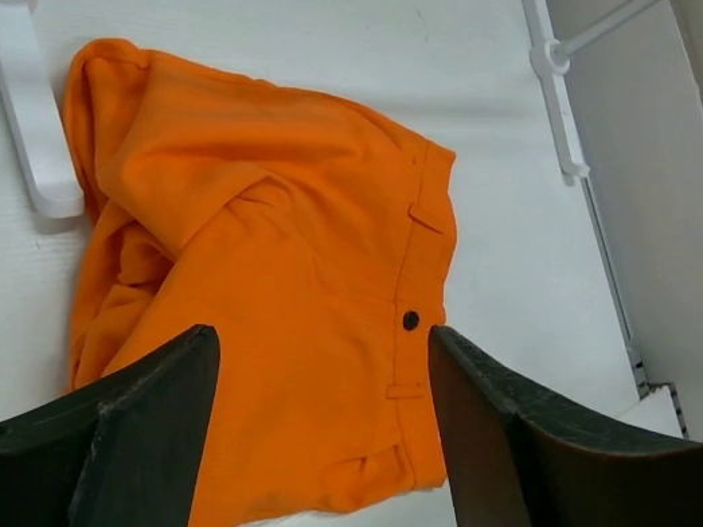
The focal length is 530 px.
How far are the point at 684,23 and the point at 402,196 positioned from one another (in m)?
0.553

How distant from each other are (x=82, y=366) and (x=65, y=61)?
9.47 inches

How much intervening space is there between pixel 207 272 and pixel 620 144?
0.727 meters

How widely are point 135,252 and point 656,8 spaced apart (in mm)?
795

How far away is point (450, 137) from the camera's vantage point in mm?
651

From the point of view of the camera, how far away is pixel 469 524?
0.102m

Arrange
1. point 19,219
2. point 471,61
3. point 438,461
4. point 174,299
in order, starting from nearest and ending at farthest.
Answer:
point 174,299 → point 19,219 → point 438,461 → point 471,61

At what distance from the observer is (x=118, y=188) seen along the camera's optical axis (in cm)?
34.6

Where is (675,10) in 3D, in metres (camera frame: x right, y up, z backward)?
(0.459, 0.359, -0.755)

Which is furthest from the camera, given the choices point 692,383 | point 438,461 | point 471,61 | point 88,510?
point 692,383

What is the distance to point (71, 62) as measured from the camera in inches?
15.63

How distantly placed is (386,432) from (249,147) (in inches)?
11.27

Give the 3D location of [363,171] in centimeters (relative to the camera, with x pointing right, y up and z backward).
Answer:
(1.2, 8.9, -51.3)

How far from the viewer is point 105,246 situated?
36.3cm

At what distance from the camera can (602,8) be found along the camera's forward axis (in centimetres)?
81.2

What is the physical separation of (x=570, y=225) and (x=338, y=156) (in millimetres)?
427

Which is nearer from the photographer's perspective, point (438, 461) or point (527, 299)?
point (438, 461)

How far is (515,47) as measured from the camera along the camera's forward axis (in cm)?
77.7

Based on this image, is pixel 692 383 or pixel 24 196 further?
pixel 692 383

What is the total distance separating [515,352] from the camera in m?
0.637

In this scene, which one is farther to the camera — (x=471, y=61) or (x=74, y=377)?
(x=471, y=61)

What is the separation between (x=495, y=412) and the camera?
8.4cm

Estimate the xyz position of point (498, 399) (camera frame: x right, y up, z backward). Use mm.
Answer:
(25, -23, -88)
